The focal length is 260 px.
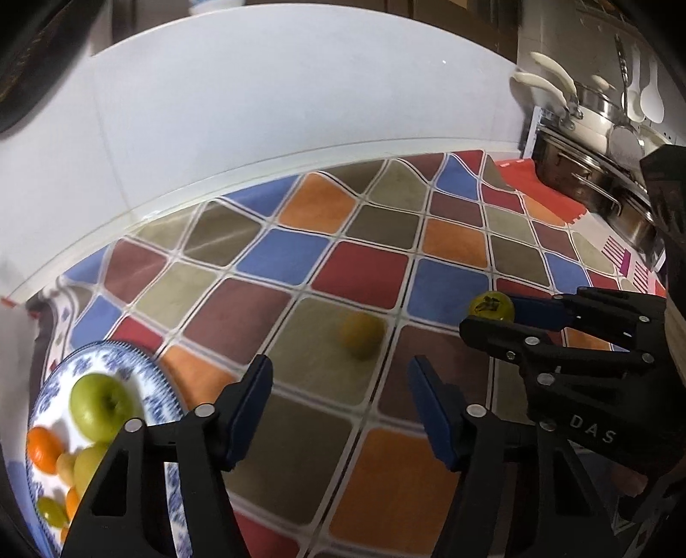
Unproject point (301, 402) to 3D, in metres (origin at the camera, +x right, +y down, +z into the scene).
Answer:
(-0.023, 0.065, 0.145)

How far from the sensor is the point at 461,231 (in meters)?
0.27

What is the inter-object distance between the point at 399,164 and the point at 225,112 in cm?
21.5

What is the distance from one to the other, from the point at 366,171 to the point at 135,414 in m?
0.32

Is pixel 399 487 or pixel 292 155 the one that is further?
pixel 292 155

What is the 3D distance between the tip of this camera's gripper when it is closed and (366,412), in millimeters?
40

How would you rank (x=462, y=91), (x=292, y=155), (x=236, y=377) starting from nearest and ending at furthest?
(x=236, y=377), (x=292, y=155), (x=462, y=91)

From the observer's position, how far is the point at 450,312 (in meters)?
0.19

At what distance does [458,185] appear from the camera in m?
0.34

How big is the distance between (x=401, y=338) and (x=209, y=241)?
20.8 centimetres

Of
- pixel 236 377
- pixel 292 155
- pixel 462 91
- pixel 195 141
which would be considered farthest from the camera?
pixel 462 91

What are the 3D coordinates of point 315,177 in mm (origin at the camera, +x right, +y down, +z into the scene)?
(-26, -123, 266)

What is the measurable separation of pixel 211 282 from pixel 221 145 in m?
0.14

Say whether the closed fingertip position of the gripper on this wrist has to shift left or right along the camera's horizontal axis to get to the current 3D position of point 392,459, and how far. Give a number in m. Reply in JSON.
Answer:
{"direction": "right", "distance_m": 0.029}

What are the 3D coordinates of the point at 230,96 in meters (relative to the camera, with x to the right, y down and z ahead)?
(-0.108, -0.193, 0.191)

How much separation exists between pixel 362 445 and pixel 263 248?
19.4 cm

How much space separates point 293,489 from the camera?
0.11 m

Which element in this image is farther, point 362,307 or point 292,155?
point 292,155

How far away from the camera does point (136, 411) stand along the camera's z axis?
11.8cm

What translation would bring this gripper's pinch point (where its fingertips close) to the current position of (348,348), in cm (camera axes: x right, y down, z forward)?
(0.5, 0.0, 2.9)

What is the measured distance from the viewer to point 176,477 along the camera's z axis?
3.84 inches

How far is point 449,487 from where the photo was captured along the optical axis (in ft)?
0.34

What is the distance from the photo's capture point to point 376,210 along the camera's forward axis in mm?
291

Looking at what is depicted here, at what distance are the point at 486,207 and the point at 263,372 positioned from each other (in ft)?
1.13

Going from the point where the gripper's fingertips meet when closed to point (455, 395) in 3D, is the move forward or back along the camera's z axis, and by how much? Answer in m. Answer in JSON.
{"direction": "back", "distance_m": 0.049}

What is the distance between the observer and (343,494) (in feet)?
0.35

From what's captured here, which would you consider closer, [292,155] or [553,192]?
[292,155]
